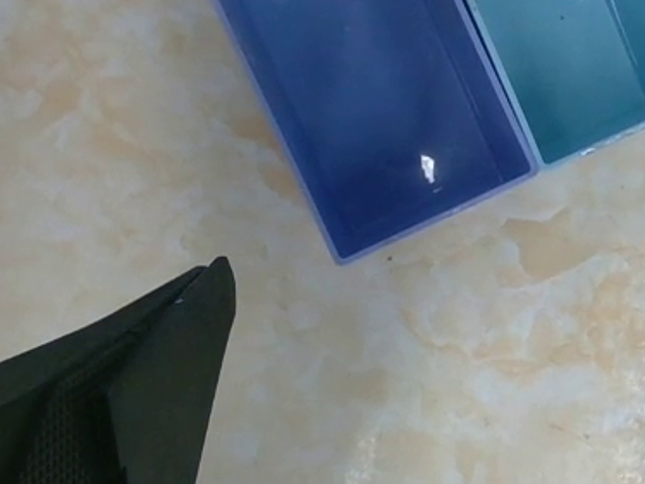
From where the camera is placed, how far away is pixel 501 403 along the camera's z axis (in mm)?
321

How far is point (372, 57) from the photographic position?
30.7 centimetres

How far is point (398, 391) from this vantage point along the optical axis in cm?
32.4

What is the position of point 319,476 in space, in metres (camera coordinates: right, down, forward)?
(0.000, 0.099, 0.329)

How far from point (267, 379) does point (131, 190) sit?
9.7 cm

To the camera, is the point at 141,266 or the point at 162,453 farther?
the point at 141,266

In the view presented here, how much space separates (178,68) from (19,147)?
71 mm

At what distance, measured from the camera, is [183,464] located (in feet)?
0.429

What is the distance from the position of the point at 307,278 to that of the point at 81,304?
9.3 cm

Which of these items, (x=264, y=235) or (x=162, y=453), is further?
(x=264, y=235)

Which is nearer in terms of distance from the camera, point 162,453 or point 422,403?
point 162,453

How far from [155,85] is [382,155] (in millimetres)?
98

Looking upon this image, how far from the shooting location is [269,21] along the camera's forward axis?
0.308m

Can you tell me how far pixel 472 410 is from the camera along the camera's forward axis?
0.322 meters

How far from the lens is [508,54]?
11.90 inches

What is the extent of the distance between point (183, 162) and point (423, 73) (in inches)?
4.20

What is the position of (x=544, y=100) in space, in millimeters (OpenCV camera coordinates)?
(94, -60, 303)

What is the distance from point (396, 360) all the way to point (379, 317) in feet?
0.066

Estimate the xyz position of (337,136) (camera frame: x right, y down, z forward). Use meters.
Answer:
(0.007, -0.044, 0.311)

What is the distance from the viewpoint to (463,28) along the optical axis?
243 mm

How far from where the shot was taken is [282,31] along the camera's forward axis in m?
0.309
